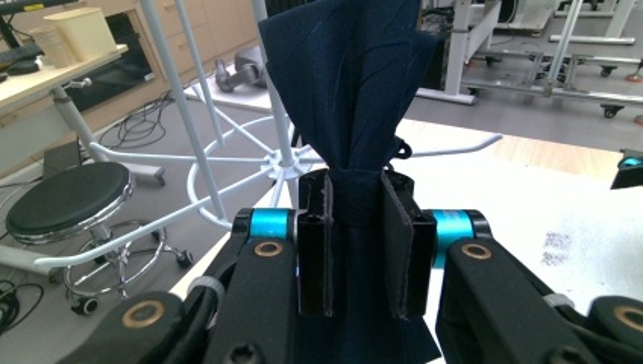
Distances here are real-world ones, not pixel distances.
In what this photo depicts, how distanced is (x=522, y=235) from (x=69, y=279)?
126.2cm

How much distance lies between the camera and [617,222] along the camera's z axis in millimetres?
366

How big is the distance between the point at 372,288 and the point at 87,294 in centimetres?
121.9

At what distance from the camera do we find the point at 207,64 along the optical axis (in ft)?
9.248

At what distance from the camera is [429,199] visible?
0.427 meters

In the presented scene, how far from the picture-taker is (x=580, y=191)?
40.9 cm

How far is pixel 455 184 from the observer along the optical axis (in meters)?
0.445

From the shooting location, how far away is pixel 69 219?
2.737 feet

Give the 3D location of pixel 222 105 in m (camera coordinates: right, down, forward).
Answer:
(-0.682, -0.522, 2.277)

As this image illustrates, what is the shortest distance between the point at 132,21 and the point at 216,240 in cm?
185.8

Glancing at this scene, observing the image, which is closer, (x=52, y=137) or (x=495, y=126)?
(x=52, y=137)

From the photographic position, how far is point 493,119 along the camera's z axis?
1774mm

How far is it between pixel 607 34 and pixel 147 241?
11.192ft

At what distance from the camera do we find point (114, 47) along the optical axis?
49.46 inches

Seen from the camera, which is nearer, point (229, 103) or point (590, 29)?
point (229, 103)

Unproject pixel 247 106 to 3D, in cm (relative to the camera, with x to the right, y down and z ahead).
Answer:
(-48.0, -48.8, 217.3)

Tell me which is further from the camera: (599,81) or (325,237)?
(599,81)
